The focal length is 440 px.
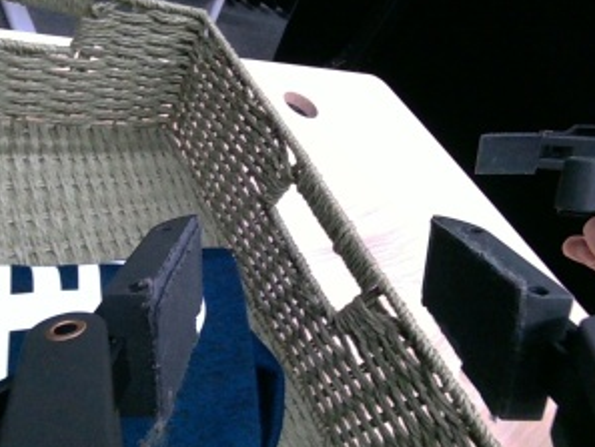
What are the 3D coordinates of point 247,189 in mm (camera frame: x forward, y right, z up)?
(309, -36, 24)

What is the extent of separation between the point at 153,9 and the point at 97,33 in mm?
41

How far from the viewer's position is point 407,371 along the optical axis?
0.222 meters

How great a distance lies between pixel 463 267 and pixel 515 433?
0.373m

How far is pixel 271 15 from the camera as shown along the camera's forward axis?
245.6cm

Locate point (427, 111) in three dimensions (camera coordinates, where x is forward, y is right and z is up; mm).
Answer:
(1550, 456, 395)

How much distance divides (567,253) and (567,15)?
3.903 ft

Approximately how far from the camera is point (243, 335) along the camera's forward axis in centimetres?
25.2

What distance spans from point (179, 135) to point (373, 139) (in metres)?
0.304

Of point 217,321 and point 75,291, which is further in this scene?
point 217,321

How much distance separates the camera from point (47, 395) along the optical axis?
0.053 m

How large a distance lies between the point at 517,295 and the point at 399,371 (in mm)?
167

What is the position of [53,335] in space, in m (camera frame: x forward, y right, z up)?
(0.064, -0.037, -0.017)

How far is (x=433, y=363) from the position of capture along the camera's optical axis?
210mm

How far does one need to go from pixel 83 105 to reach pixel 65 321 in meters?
0.308

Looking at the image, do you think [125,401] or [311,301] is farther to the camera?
[311,301]

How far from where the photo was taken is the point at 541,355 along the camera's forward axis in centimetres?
7.5

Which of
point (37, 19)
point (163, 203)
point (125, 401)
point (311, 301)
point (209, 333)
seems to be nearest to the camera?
point (125, 401)

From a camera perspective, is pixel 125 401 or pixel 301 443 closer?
pixel 125 401

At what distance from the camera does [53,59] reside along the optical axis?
0.287 metres

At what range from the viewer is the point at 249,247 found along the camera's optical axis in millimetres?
313

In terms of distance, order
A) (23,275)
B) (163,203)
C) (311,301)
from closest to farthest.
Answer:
(23,275) < (311,301) < (163,203)

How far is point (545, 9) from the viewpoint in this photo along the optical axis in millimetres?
1242
